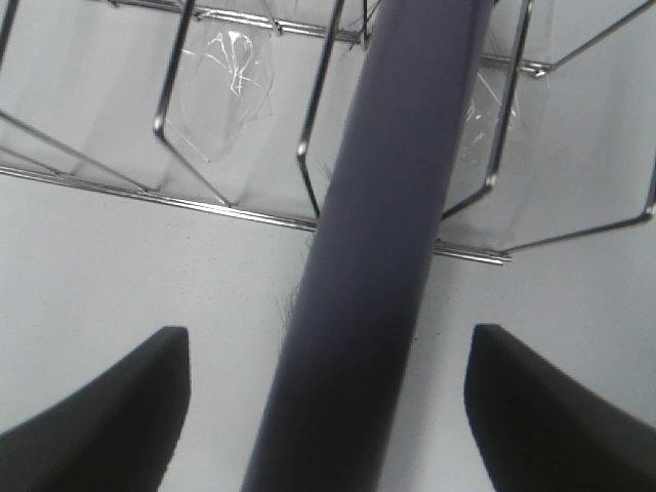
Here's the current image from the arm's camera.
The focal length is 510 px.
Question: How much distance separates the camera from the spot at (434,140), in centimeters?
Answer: 12.3 centimeters

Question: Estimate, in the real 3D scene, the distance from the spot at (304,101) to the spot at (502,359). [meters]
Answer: 0.158 meters

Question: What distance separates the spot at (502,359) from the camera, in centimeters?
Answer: 10.1 centimeters

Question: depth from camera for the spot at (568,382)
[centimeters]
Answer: 9.1 centimeters

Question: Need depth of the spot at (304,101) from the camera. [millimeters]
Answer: 229 millimeters

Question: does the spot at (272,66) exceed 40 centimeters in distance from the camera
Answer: No

